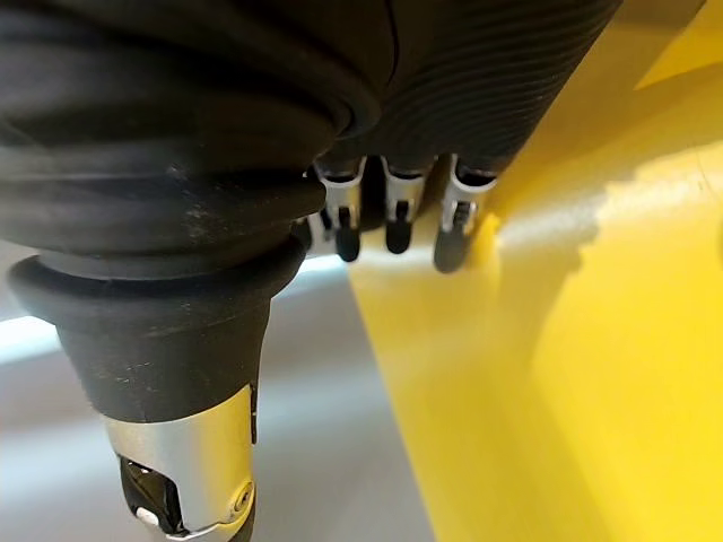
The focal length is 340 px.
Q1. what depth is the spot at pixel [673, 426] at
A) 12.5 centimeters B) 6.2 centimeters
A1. A

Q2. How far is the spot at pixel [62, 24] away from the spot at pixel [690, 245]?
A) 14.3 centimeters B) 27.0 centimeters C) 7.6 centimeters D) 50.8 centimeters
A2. A

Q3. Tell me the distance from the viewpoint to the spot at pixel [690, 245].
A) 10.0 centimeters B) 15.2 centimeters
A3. A

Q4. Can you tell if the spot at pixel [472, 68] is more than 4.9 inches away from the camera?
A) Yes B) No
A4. B

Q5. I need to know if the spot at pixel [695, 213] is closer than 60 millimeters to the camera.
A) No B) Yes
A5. A

